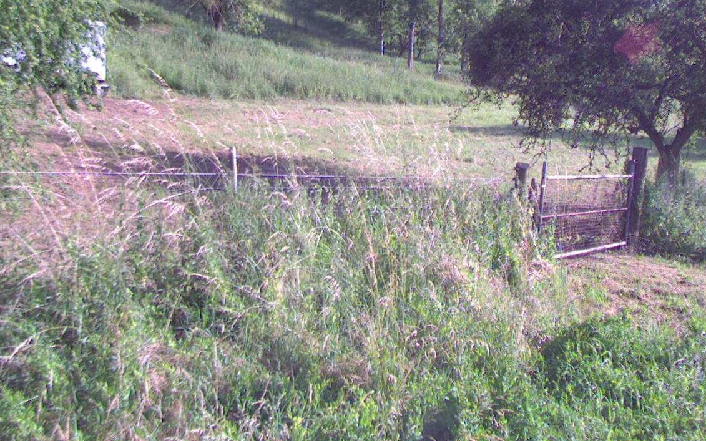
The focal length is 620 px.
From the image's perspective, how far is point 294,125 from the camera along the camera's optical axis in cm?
2264

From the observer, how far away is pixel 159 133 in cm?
1609

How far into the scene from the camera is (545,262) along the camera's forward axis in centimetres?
723

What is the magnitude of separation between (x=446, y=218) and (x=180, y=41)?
88.8 feet

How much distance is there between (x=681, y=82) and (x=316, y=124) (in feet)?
46.2

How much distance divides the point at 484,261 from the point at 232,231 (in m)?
2.76

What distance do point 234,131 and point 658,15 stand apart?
11681mm

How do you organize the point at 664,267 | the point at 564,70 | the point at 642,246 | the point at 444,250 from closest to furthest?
the point at 444,250 → the point at 664,267 → the point at 642,246 → the point at 564,70

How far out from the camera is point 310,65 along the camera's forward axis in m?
33.5

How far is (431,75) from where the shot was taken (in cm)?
4474

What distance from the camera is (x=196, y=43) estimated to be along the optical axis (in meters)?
30.0

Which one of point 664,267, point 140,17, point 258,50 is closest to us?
point 140,17

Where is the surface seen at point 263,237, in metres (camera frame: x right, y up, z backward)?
(-0.74, -0.13, -5.09)

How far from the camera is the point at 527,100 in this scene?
15.1 m

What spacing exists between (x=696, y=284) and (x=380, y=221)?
4.50 metres

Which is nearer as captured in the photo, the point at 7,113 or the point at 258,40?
the point at 7,113

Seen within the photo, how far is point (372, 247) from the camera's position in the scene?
223 inches

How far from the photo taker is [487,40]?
14290mm

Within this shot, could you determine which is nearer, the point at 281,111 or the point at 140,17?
the point at 140,17

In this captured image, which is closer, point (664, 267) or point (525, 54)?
point (664, 267)

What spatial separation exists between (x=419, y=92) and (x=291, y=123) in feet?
46.5

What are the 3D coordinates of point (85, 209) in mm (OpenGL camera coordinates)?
(-3545, 147, -8159)

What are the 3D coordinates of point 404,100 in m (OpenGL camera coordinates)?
(2.88, 6.57, -34.65)
